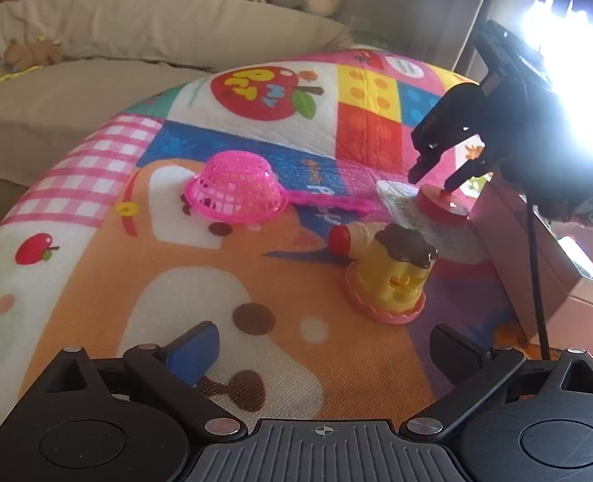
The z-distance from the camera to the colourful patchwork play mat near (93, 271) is 17 cm.
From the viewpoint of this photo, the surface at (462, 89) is 25 cm away.
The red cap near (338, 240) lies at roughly 23 cm from the camera.
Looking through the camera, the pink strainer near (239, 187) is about 24 cm away.
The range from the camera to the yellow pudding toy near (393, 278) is 19 cm.
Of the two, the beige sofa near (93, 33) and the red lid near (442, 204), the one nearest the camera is the red lid.
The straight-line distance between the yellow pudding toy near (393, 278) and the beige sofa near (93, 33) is 133 cm.
